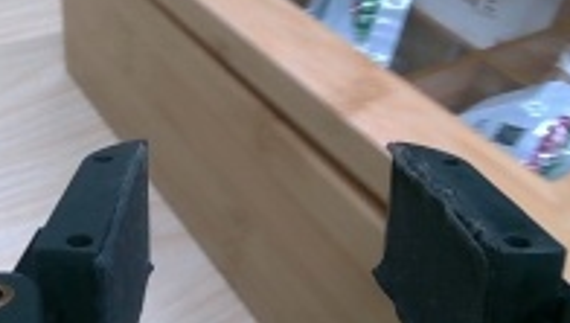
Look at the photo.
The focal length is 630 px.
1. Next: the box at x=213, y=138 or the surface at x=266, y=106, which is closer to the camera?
The surface at x=266, y=106
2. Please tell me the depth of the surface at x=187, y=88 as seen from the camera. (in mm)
196 mm
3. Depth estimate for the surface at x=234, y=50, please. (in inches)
6.6 in
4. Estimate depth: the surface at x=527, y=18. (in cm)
23.9 cm
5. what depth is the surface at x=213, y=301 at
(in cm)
20.8 cm
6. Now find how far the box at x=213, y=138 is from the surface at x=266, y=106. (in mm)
32 mm
